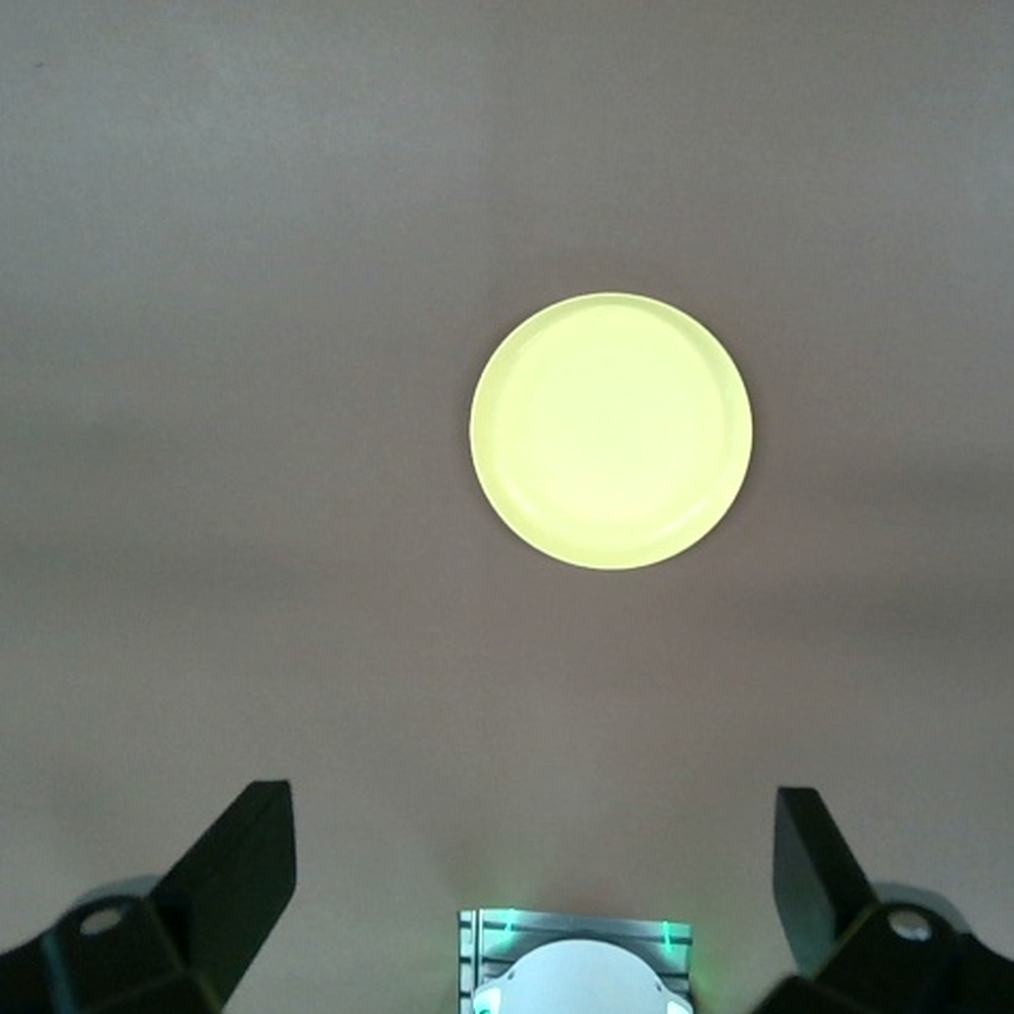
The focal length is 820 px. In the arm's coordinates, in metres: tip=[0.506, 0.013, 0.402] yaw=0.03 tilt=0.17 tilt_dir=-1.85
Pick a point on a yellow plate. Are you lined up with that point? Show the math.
Yellow plate: pixel (613, 410)
Where the gripper would land: (605, 433)
Gap right in the picture ≈ 0.005 m
Gap up in the picture ≈ 0.015 m
Picture right, in the arm's axes = (cos(yaw), sin(yaw)) = (cos(0.03), sin(0.03)) = (1.000, 0.030)
Picture up, in the arm's axes = (-sin(yaw), cos(yaw)) = (-0.030, 1.000)
Move = gap right × picture right + gap up × picture up = 0.005 × (1.000, 0.030) + 0.015 × (-0.030, 1.000) = (0.005, 0.015) m
Goal = tip + move = (0.506, 0.013) + (0.005, 0.015) = (0.511, 0.028) m
Length of the move = √(0.005² + 0.015²) = 0.016 m
Lined up (within 0.02 m)? 0.016 < 0.02, so yes
